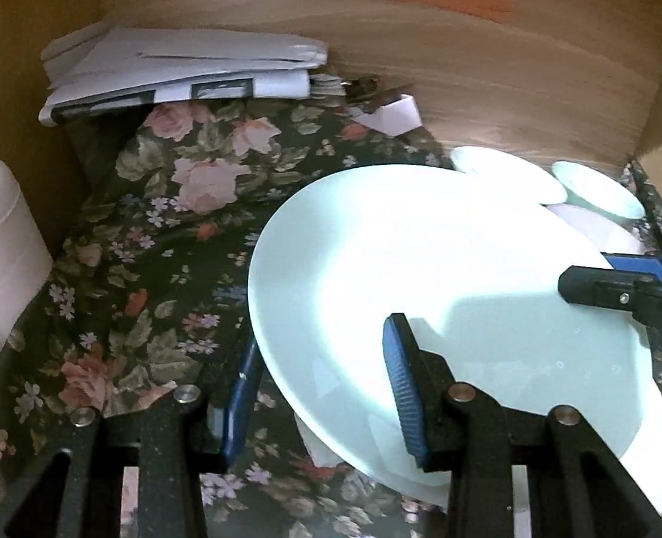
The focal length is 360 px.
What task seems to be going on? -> Handling a dish with grippers
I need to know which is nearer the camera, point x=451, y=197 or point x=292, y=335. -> point x=292, y=335
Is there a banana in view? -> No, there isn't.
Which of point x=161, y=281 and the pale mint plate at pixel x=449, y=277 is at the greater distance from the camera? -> point x=161, y=281
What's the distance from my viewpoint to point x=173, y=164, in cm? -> 24.7 cm
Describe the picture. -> Black gripper jaws with blue pads are around a large pale dish over a dark floral cloth, with folded papers and smaller pale dishes behind it against a wooden surface.
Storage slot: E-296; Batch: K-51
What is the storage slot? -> E-296
